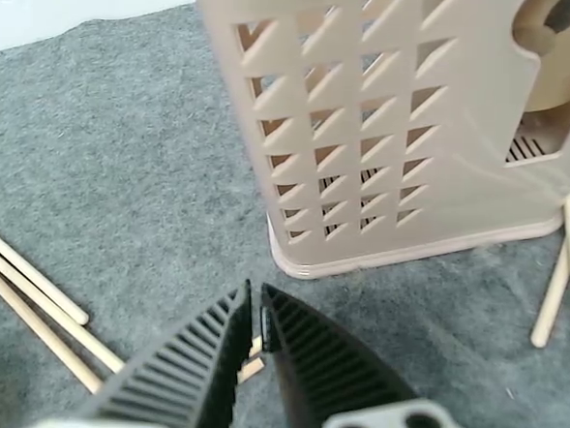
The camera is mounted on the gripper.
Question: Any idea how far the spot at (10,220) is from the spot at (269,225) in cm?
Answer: 15.5 cm

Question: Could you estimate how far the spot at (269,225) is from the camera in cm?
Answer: 21.6 cm

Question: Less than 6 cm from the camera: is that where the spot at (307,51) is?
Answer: nope

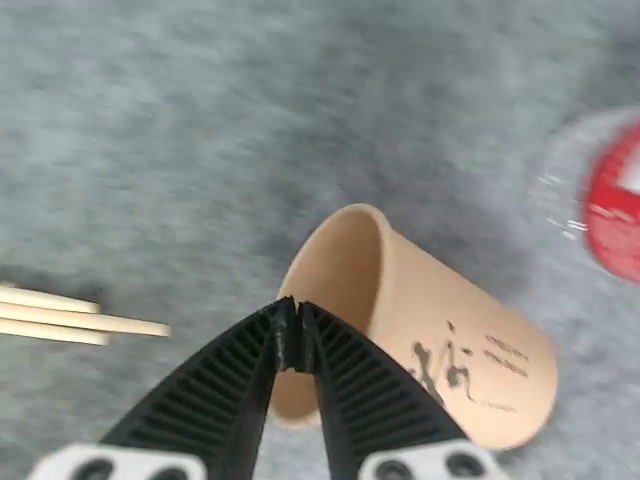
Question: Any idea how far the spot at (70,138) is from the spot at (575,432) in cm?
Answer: 25.8 cm

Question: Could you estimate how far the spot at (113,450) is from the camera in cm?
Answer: 7.4 cm

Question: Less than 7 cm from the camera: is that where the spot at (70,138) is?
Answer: nope

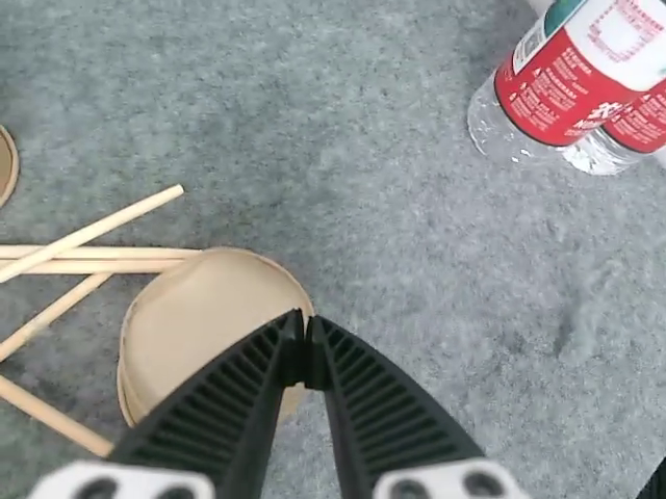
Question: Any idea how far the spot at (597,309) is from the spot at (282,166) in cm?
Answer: 20.2 cm

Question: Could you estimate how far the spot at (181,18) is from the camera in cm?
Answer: 25.9 cm

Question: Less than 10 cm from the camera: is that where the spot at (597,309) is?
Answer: nope

